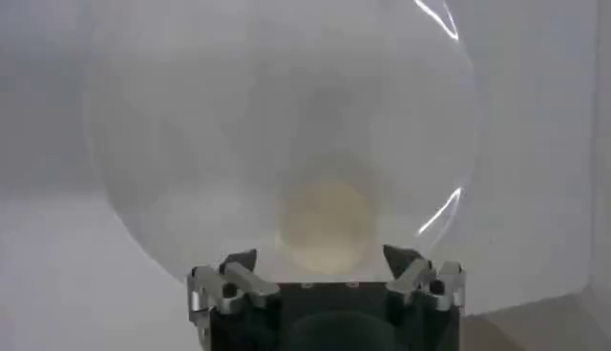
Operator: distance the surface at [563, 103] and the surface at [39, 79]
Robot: ~47.8 cm.
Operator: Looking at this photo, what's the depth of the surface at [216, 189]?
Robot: ~24.8 cm.
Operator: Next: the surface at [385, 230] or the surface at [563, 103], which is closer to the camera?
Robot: The surface at [385, 230].
